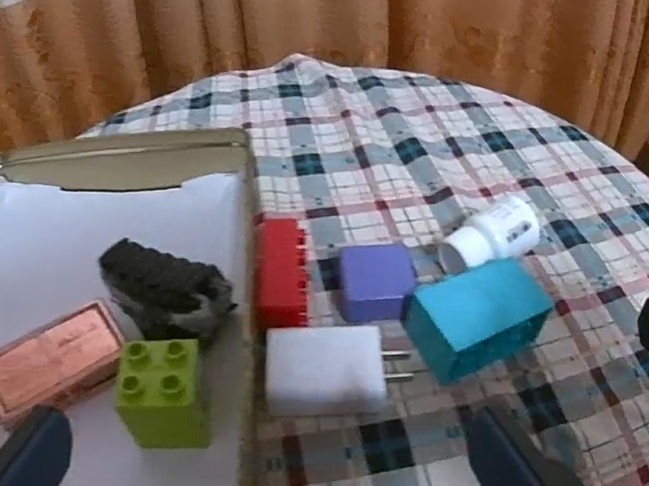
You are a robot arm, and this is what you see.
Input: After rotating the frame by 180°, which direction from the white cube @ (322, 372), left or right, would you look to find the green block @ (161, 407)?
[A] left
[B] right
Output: B
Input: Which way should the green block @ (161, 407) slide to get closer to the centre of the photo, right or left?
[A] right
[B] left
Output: A
